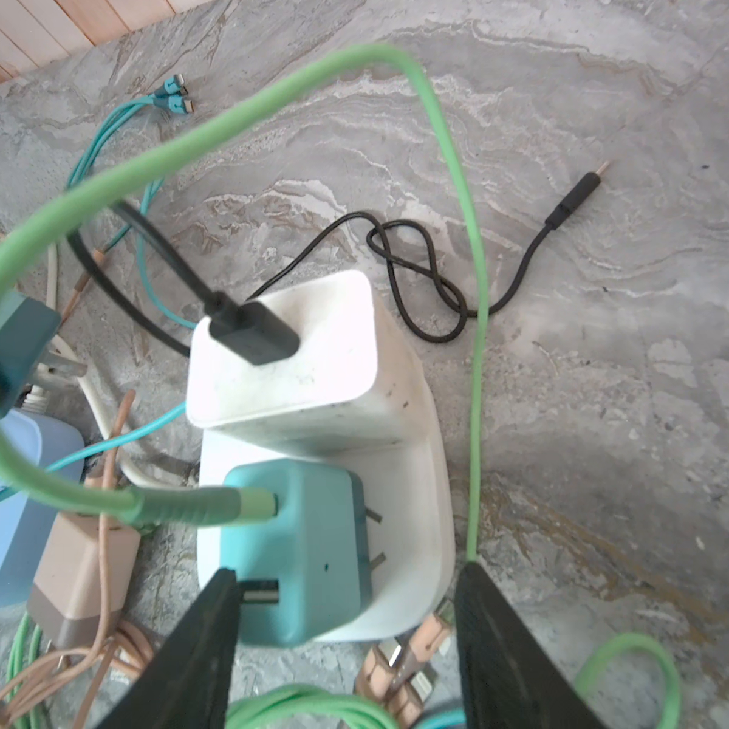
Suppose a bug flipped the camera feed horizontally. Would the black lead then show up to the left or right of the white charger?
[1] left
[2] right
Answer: 1
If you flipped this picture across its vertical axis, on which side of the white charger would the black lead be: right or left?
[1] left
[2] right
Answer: 1
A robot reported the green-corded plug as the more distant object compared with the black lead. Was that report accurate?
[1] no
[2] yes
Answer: 1
